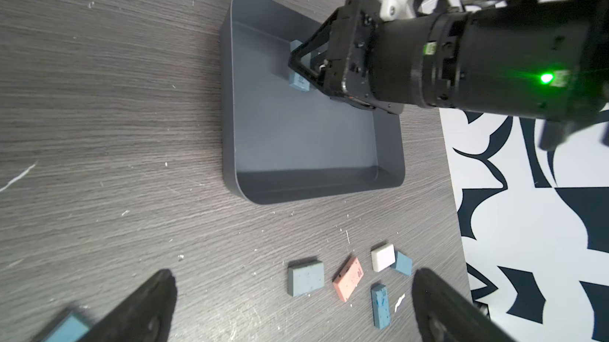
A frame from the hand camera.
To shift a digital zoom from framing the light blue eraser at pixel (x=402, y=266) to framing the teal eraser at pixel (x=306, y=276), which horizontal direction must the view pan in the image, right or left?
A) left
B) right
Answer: A
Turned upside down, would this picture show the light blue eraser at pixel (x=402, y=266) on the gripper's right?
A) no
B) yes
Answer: A
